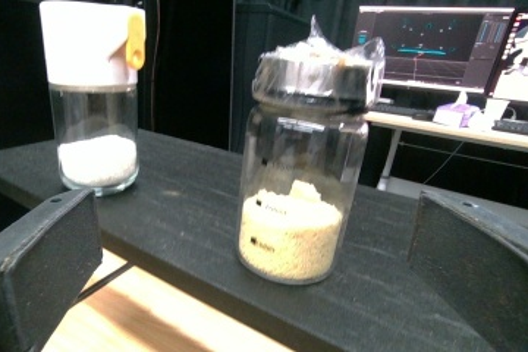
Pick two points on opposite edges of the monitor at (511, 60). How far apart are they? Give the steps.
Actual span ≈ 30.8 cm
Edges: (511, 24), (511, 100)
Span in pixels = 100 - 24 = 76 px
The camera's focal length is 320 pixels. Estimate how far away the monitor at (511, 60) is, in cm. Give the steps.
Depth = focal length * actual span / span in pixels = 320 * 30.8 / 76 = 129.7 cm
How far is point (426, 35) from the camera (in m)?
1.445
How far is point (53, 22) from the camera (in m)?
0.193
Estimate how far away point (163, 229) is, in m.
0.204
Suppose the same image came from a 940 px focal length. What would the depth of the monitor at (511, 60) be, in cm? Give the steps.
Depth = focal length * actual span / span in pixels = 940 * 30.8 / 76 = 380.9 cm
